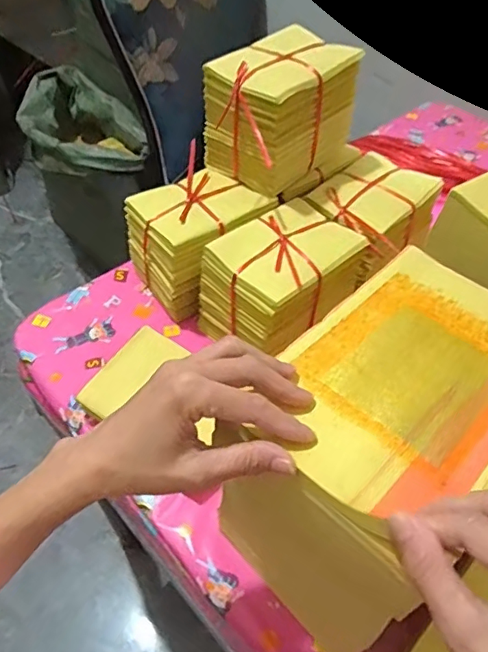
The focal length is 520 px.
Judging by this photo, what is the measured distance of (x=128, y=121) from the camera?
146.7 centimetres

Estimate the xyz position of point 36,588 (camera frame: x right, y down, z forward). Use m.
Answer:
(-0.467, 0.590, 1.171)

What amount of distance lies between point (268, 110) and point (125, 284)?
0.997 feet

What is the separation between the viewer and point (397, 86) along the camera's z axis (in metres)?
1.244

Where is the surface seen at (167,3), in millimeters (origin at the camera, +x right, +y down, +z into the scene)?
(-164, -691, 1117)

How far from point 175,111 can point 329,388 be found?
1110 millimetres

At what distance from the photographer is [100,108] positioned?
148.6cm

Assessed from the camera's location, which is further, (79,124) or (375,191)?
(79,124)

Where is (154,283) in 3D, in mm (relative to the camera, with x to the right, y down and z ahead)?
(-117, -56, 681)

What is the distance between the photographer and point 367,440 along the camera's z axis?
325mm

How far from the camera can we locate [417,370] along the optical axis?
36.5cm

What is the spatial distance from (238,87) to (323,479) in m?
0.453

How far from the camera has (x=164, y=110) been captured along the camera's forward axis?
4.085ft

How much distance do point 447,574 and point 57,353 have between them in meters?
0.530

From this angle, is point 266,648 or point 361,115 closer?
point 266,648

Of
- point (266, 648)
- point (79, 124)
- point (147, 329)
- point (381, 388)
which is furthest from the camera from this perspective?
point (79, 124)

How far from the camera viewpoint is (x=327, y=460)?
1.025ft

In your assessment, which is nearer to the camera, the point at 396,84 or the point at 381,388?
the point at 381,388

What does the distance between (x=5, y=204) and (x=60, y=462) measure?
186.6cm

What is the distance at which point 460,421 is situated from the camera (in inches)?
13.35

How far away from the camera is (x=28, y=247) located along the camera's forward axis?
1900mm

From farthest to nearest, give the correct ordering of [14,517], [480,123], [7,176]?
[7,176]
[480,123]
[14,517]

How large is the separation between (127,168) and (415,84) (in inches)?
29.11
